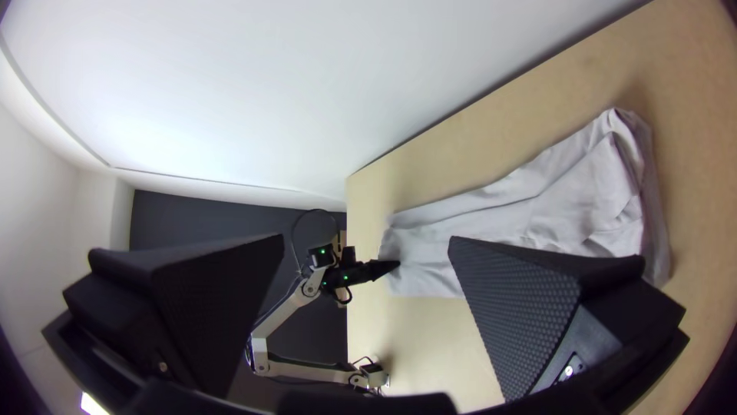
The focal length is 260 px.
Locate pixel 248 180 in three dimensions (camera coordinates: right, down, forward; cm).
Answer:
(-55.1, 2.6, 114.1)

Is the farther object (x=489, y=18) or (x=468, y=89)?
(x=468, y=89)

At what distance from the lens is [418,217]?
59.6cm

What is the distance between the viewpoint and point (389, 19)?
33.2 cm

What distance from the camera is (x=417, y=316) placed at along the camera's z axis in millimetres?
543

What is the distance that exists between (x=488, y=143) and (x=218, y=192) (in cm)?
146.4

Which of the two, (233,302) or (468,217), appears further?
(468,217)

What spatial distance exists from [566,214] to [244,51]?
21.70 inches

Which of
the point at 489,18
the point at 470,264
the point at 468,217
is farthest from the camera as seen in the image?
the point at 468,217

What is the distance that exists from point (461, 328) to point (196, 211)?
5.815ft

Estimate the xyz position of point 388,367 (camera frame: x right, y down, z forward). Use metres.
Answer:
(0.060, 0.547, 0.605)

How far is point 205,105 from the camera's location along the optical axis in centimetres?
51.2

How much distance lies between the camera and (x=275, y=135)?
69.3cm

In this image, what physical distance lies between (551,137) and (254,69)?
50.4 centimetres

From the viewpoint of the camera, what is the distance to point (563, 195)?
0.293 meters

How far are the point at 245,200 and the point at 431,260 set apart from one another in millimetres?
1410

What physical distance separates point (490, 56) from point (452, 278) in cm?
42.0

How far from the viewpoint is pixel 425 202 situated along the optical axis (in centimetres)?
58.0

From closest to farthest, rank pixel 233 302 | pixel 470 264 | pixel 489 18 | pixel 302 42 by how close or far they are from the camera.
1. pixel 233 302
2. pixel 470 264
3. pixel 489 18
4. pixel 302 42

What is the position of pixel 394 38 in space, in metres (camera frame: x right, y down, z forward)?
(0.043, -0.212, 0.370)

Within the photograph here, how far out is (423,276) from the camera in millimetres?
548

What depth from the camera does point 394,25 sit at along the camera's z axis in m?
0.342

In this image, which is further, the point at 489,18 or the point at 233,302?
the point at 489,18
